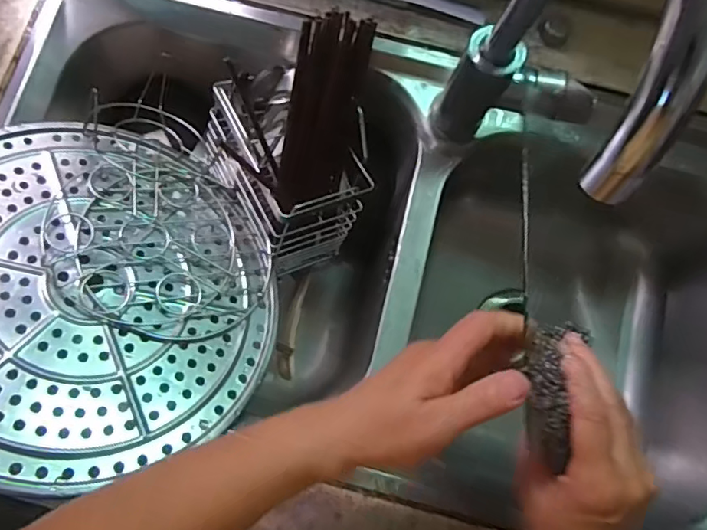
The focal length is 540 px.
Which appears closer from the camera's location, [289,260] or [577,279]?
[289,260]

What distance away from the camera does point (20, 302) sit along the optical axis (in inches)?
16.16

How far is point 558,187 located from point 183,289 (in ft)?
1.394

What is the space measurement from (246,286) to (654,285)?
455mm

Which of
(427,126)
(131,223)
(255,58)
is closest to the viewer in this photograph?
(131,223)

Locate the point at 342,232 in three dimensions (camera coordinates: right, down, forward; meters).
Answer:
(-0.013, -0.034, 0.571)

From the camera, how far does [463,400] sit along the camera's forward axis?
30.3cm

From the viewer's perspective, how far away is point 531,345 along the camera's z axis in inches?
13.14

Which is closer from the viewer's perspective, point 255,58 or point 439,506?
point 439,506

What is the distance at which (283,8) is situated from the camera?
52.2 cm

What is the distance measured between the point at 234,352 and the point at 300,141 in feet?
0.652

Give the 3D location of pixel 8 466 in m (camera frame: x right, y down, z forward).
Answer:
(-0.239, 0.140, 0.359)

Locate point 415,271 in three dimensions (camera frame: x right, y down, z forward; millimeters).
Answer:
(55, 6, 505)

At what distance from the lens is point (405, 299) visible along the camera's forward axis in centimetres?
50.1

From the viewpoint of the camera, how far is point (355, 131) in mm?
495

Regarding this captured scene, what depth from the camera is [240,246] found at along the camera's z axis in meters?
0.520

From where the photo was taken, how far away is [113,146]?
0.507m

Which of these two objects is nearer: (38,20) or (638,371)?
(38,20)

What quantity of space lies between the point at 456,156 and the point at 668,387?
33.1 centimetres

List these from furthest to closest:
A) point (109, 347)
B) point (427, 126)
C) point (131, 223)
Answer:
point (427, 126)
point (131, 223)
point (109, 347)

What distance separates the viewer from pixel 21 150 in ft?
1.527

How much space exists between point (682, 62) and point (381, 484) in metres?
0.434

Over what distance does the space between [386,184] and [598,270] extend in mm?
267
